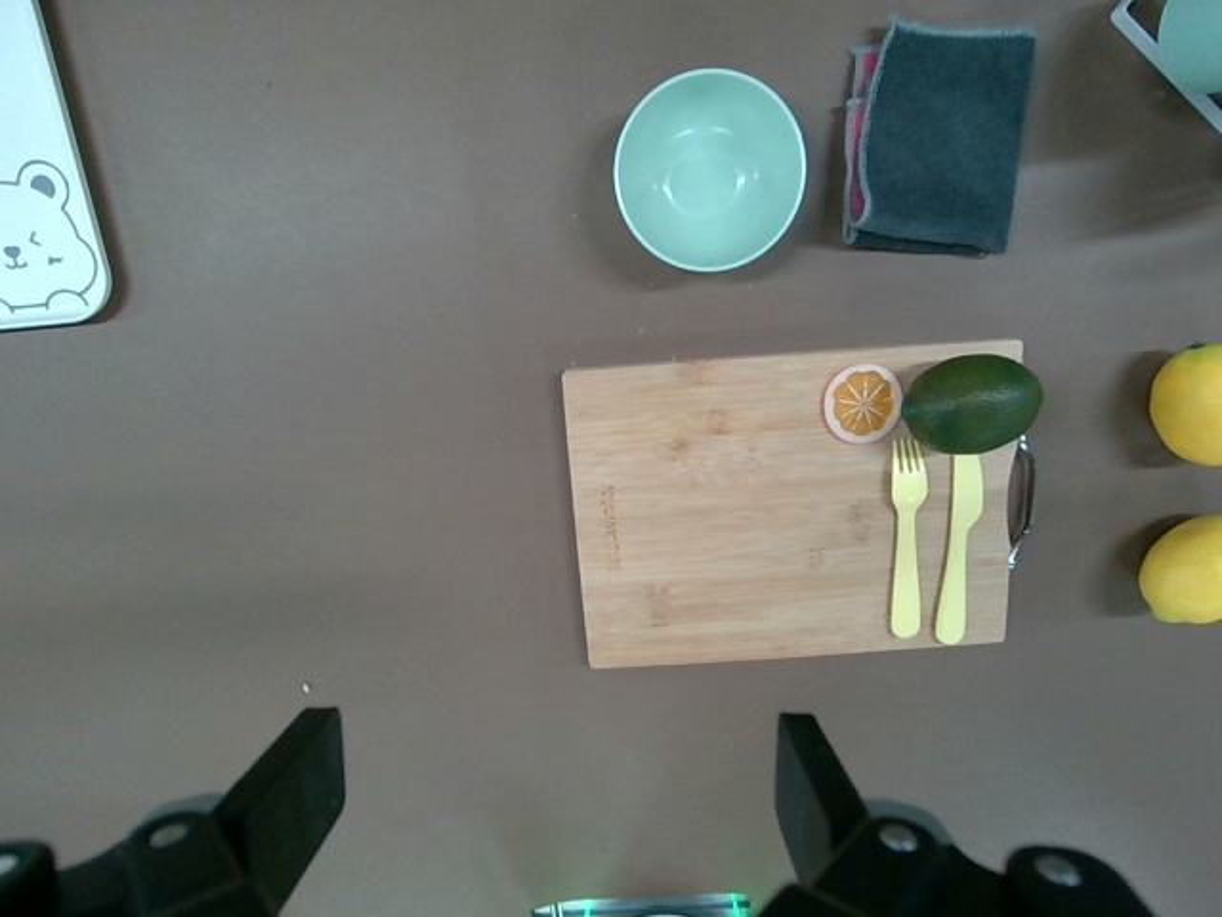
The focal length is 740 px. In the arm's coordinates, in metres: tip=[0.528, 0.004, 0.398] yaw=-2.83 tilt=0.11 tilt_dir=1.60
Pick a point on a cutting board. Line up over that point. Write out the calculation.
Cutting board: pixel (736, 530)
Spot straight below the gripper: (611, 427)
Error right in the image ≈ 0.093 m
Error up in the image ≈ -0.079 m
Image right, in the arm's axes = (cos(yaw), sin(yaw)) = (cos(-2.83), sin(-2.83)) = (-0.952, -0.307)
Image up, in the arm's axes = (-sin(yaw), cos(yaw)) = (0.307, -0.952)
Move = error right * image right + error up * image up = 0.093 * (-0.952, -0.307) + (-0.079) * (0.307, -0.952) = (-0.113, 0.047) m
Goal = tip + move = (0.528, 0.004) + (-0.113, 0.047) = (0.415, 0.051) m
Length of the move = sqrt((-0.113)^2 + 0.047^2) = 0.122 m
Lined up to begin with (within 0.02 m)? 0.122 >= 0.02, so no
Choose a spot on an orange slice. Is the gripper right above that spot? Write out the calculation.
Orange slice: pixel (863, 396)
Spot straight below the gripper: (611, 427)
Error right in the image ≈ 0.181 m
Error up in the image ≈ 0.023 m
Image right, in the arm's axes = (cos(yaw), sin(yaw)) = (cos(-2.83), sin(-2.83)) = (-0.952, -0.307)
Image up, in the arm's axes = (-sin(yaw), cos(yaw)) = (0.307, -0.952)
Move = error right * image right + error up * image up = 0.181 * (-0.952, -0.307) + 0.023 * (0.307, -0.952) = (-0.165, -0.077) m
Goal = tip + move = (0.528, 0.004) + (-0.165, -0.077) = (0.363, -0.073) m
Length of the move = sqrt((-0.165)^2 + (-0.077)^2) = 0.182 m
Lined up (within 0.02 m)? 0.182 >= 0.02, so no
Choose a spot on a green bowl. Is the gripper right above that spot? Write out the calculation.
Green bowl: pixel (711, 153)
Spot straight below the gripper: (611, 427)
Error right in the image ≈ 0.069 m
Error up in the image ≈ 0.187 m
Image right, in the arm's axes = (cos(yaw), sin(yaw)) = (cos(-2.83), sin(-2.83)) = (-0.952, -0.307)
Image up, in the arm's axes = (-sin(yaw), cos(yaw)) = (0.307, -0.952)
Move = error right * image right + error up * image up = 0.069 * (-0.952, -0.307) + 0.187 * (0.307, -0.952) = (-0.008, -0.199) m
Goal = tip + move = (0.528, 0.004) + (-0.008, -0.199) = (0.520, -0.195) m
Length of the move = sqrt((-0.008)^2 + (-0.199)^2) = 0.199 m
Lined up (within 0.02 m)? 0.199 >= 0.02, so no
